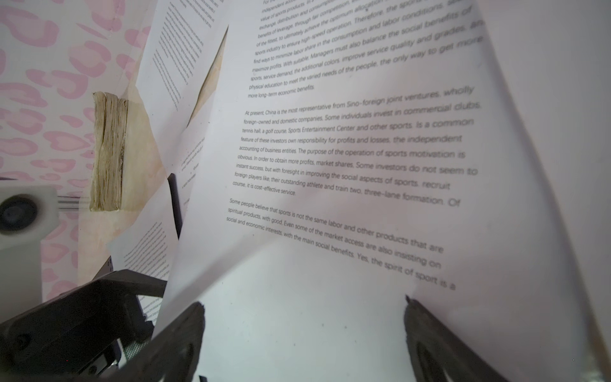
lateral/vertical alignment correction for the sheet at 330,149
(Unit: meters)
right 0.017 meters, then up 0.052 meters
How far in front of the end effector tip, along its axis, is the sheet at 330,149, in meters?
0.061 meters
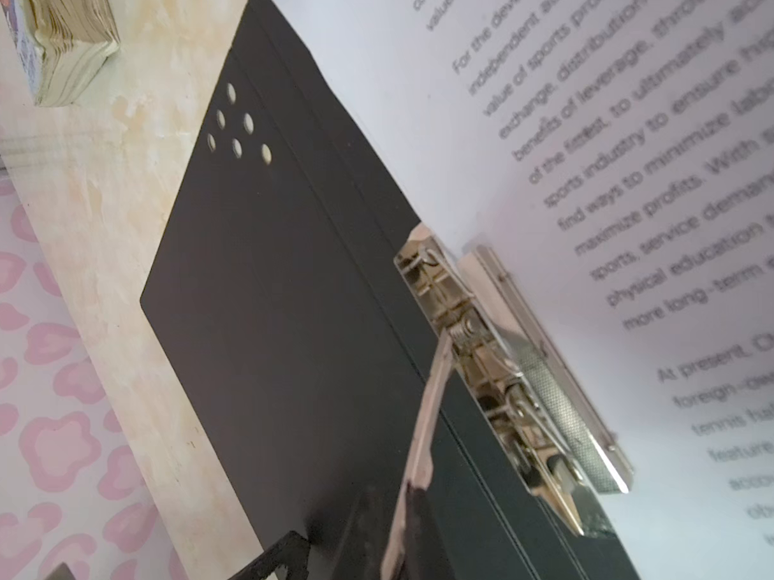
lateral/vertical alignment correction for the spine clip at 511,374
(Unit: meters)
right 0.035 meters, then up 0.010 meters
How far in front of the end effector tip, along its axis, is the spine clip at 511,374, in meters?
0.032 meters
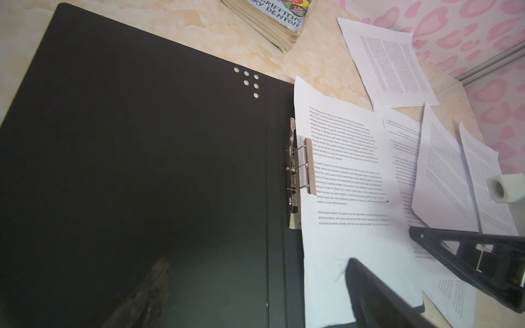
How far in front of the end effector tip, along its axis, is the metal clip at 301,167, in meters?
0.142 meters
